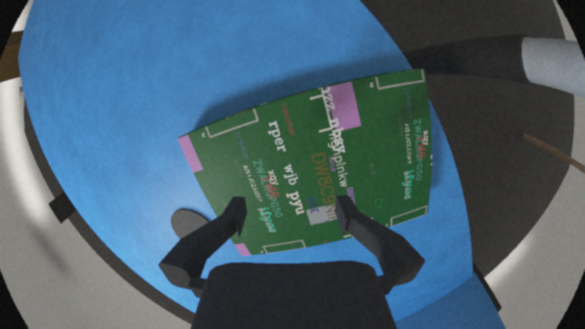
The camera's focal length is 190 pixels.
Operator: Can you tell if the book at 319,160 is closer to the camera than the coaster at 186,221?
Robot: yes
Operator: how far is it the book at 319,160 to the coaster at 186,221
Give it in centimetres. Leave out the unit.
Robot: 21.7
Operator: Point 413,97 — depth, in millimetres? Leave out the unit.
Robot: 145
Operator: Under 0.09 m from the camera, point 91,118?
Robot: no
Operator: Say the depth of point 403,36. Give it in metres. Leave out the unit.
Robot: 0.801
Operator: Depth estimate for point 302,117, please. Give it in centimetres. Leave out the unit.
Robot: 16.0
